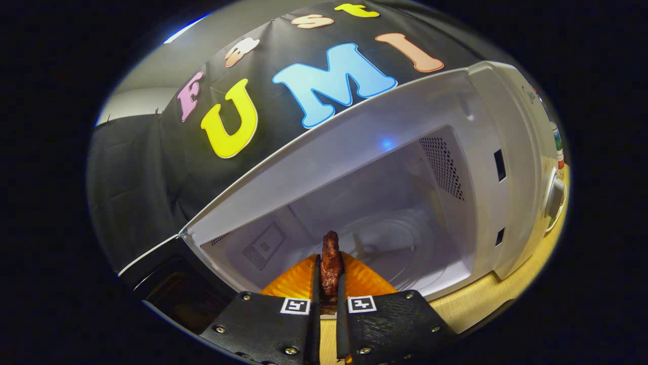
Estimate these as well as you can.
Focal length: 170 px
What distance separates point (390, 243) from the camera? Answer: Estimated at 0.24 metres.
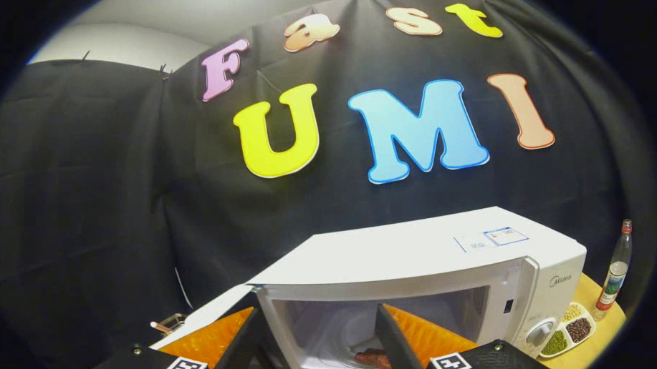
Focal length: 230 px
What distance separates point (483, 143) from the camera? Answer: Estimated at 0.53 metres.
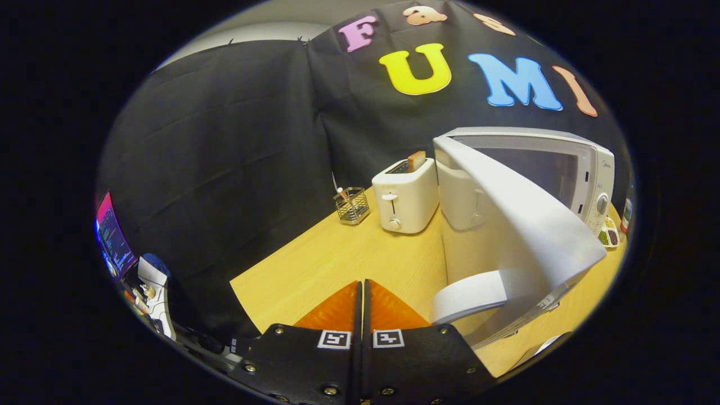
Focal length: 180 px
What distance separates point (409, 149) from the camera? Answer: Estimated at 0.74 metres.
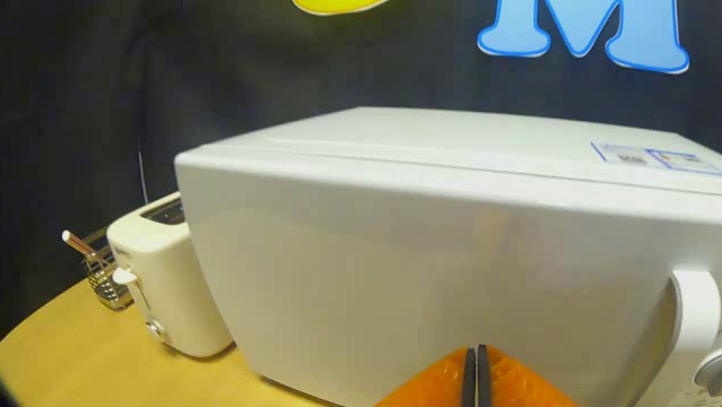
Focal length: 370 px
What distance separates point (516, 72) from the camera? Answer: Estimated at 0.51 metres.
